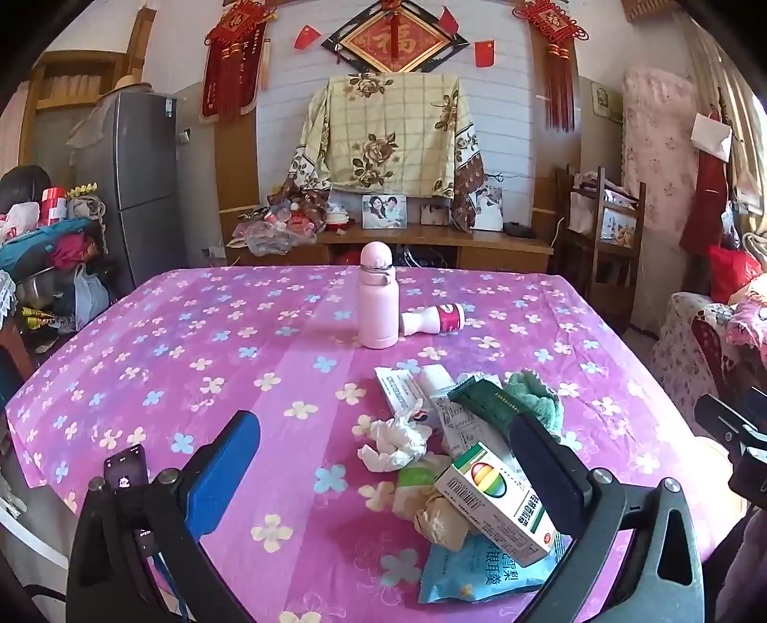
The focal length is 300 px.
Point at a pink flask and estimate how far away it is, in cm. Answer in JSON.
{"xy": [377, 286], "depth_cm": 43.4}
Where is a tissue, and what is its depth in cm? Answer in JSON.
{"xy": [400, 440], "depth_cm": 26.4}
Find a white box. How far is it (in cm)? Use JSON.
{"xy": [502, 504], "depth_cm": 16.3}
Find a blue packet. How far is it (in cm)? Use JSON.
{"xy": [478, 571], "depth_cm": 15.6}
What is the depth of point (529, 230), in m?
1.572
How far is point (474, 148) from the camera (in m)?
1.331
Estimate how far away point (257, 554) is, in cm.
18.9
